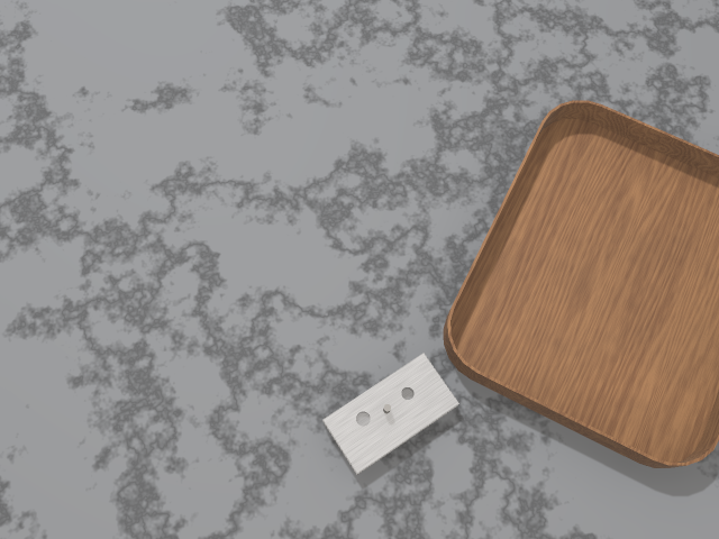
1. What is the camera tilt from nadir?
18 degrees
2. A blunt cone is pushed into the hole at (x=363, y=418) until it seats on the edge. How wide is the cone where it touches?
0.9 centimetres
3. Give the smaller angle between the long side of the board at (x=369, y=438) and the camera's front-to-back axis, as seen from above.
54 degrees
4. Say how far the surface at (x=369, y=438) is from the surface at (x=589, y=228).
20.1 centimetres
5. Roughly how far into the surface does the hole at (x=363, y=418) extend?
0.4 centimetres
